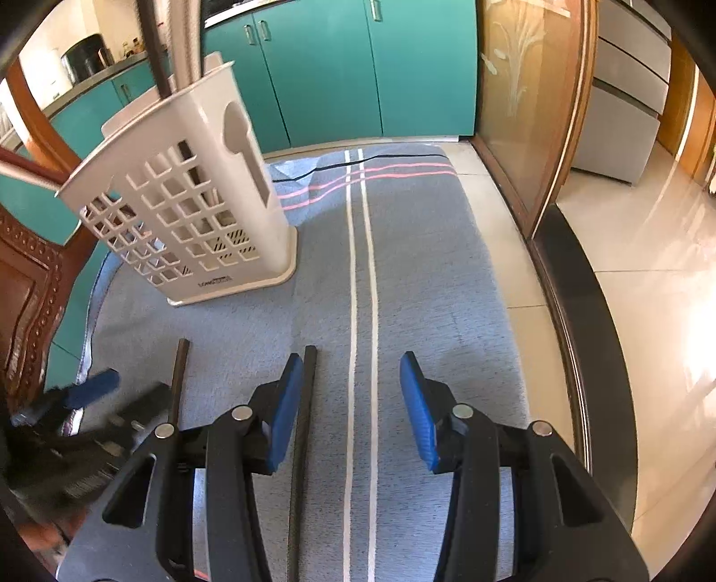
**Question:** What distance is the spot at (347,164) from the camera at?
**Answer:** 0.250 metres

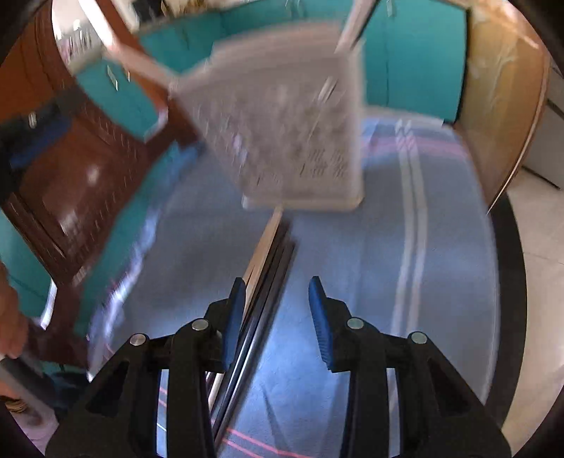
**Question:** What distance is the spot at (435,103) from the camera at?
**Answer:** 0.787 metres

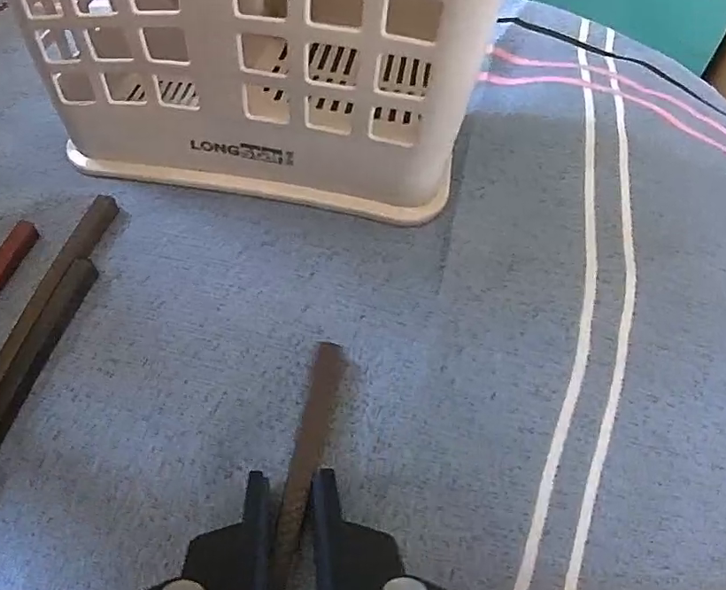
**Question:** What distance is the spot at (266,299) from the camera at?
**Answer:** 0.148 metres

